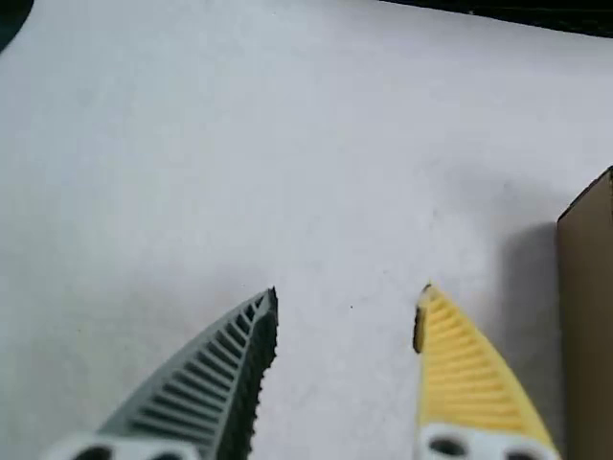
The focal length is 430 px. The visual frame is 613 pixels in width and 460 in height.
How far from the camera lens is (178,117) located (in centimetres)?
29.7

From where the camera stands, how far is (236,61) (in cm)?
33.2

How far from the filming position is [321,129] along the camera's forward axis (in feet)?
0.99

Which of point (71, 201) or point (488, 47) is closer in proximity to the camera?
point (71, 201)

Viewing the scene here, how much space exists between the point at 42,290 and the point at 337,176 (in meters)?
0.18

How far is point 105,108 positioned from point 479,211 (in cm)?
25.7

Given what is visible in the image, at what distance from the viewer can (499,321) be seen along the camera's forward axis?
234mm

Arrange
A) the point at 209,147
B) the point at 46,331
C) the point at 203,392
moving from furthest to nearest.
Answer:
the point at 209,147
the point at 46,331
the point at 203,392

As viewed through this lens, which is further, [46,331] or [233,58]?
[233,58]

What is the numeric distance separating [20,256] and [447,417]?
23.5 cm

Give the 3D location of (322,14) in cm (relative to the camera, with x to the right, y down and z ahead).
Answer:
(1.3, -18.5, 37.1)

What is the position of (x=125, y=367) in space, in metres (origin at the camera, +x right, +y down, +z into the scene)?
(-0.086, 0.064, 0.207)

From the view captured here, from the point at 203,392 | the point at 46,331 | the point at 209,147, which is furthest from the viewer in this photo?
the point at 209,147

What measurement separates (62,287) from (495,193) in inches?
10.30

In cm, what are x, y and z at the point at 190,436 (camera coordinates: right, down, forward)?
(-2.2, 3.8, 8.0)

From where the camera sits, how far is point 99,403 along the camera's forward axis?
197 millimetres

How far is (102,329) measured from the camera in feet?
0.71

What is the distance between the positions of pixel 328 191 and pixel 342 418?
0.13 meters

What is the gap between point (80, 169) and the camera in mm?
267

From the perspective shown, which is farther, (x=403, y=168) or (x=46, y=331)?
(x=403, y=168)

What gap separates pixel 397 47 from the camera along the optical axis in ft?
1.16

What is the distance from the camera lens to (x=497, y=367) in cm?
9.4

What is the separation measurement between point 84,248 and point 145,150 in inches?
2.97
